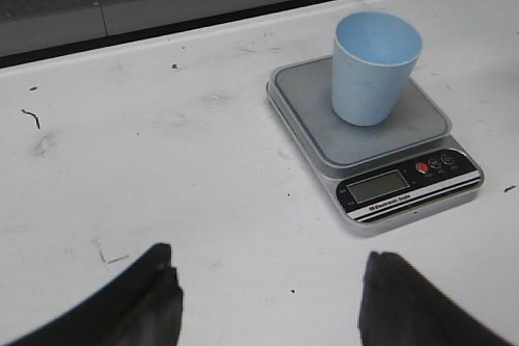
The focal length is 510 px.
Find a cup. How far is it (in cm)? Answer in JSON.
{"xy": [377, 46], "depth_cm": 46.6}
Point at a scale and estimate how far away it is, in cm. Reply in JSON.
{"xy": [400, 170], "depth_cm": 46.7}
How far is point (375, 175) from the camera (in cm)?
46.1
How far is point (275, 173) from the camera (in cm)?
48.5
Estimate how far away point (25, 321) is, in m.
0.376
